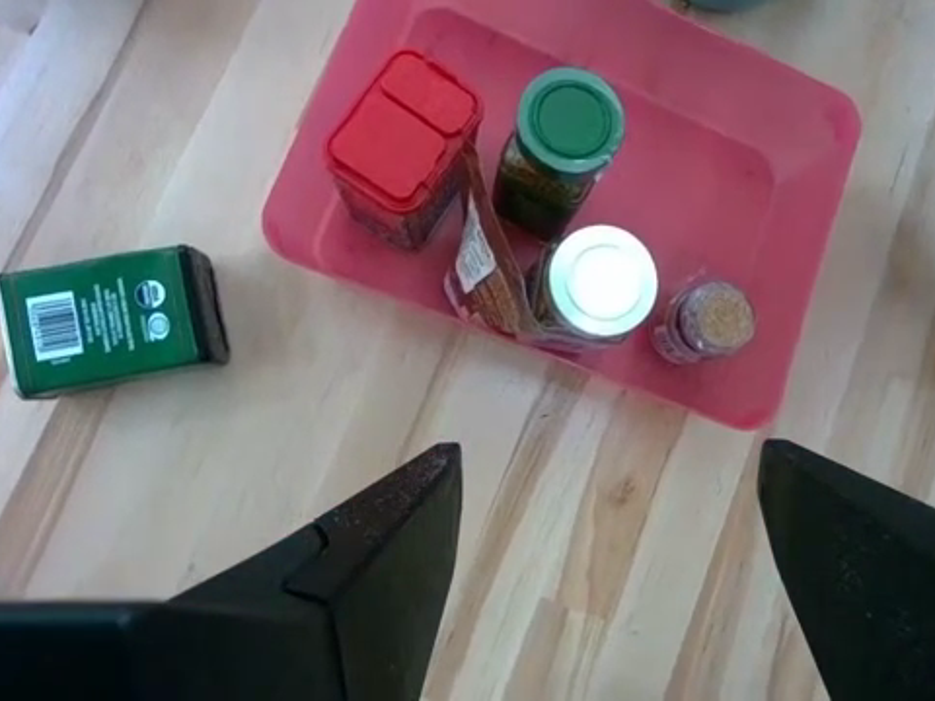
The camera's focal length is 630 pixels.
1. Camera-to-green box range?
Around 28.6 centimetres
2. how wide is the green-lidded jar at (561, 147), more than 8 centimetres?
No
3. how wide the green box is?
Around 5.8 centimetres
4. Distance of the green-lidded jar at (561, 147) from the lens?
Around 25.1 centimetres
